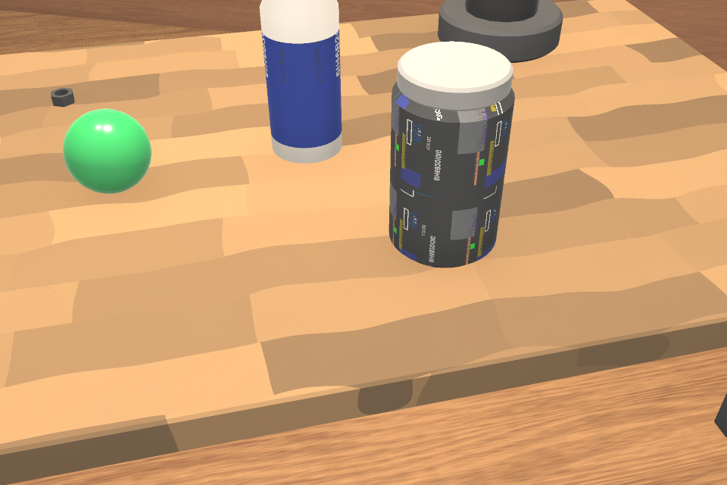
Find the real distance, not the image one, between the jar at pixel <449, 151> and the ball at pixel <107, 151>.
26.1 centimetres
If I'm looking through this camera, how far away is the nut at pixel <62, 97>?
70.9 centimetres
The spot at pixel <663, 339> closer than the ball at pixel <107, 151>? (yes/no)
yes
Which has the larger depth value, the spot at pixel <68, 223> or the spot at pixel <73, 49>?
the spot at pixel <73, 49>
